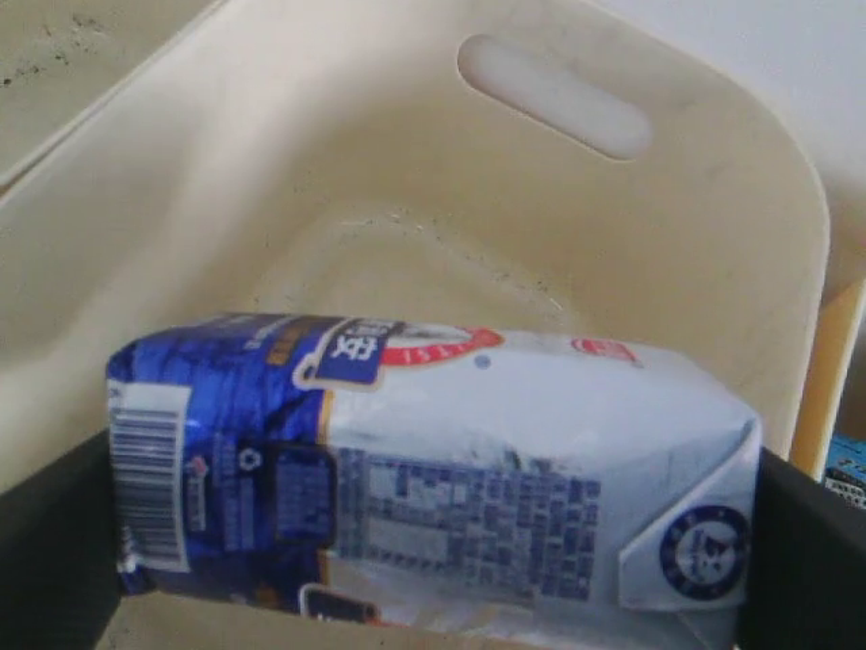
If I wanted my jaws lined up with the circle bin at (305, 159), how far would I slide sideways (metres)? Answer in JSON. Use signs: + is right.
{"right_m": -0.05}

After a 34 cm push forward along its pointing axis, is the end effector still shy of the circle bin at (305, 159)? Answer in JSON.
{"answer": false}

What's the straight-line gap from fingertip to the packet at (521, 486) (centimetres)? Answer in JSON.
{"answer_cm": 4}

